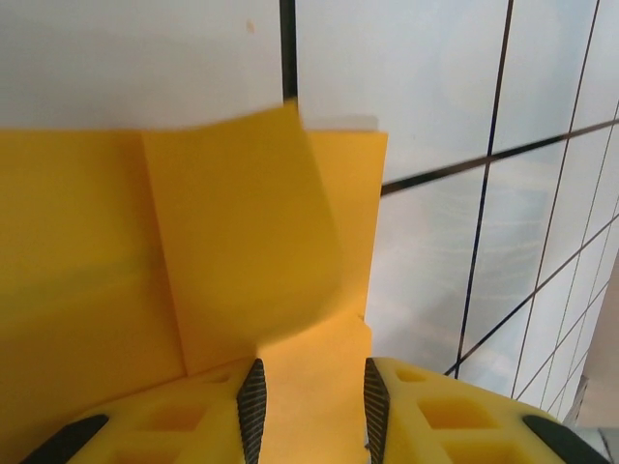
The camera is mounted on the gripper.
lens-to-point at (x=398, y=304) distance: 13.2 cm
the point at (x=427, y=95) vs the point at (x=490, y=360) closest: the point at (x=427, y=95)
camera-to-point at (x=235, y=218) distance: 7.5 cm
depth at the point at (x=86, y=271): 6.1 cm
the point at (x=553, y=157) camera range: 20.4 cm
estimated 3D distance, the point at (x=86, y=271) to the point at (x=398, y=304): 10.0 cm
the point at (x=100, y=323) depth value: 6.5 cm
